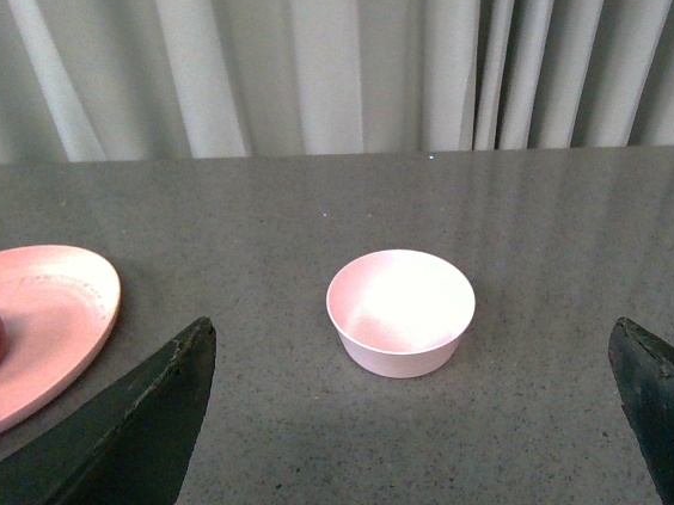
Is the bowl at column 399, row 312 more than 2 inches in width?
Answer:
yes
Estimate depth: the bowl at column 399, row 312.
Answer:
43.0 centimeters
